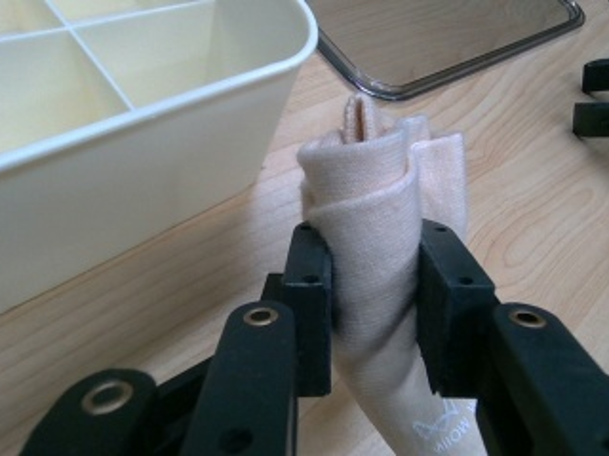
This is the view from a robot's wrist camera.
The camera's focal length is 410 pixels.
From the viewpoint of this photo, the point at (x=105, y=318) is 14.8 cm away.
In the depth comparison of the point at (x=225, y=189) and the point at (x=212, y=139), the closer one is the point at (x=212, y=139).
Judging by eye, the point at (x=103, y=73) is 13.4 cm from the camera.
The point at (x=497, y=284) has a depth from the camera of 19.9 cm.
The photo places the point at (x=236, y=325) at a depth of 6.7 cm.
The range from the camera to the point at (x=208, y=35) is 17.8 cm.
The distance of the point at (x=103, y=73) from the point at (x=105, y=318) is about 8.2 cm.
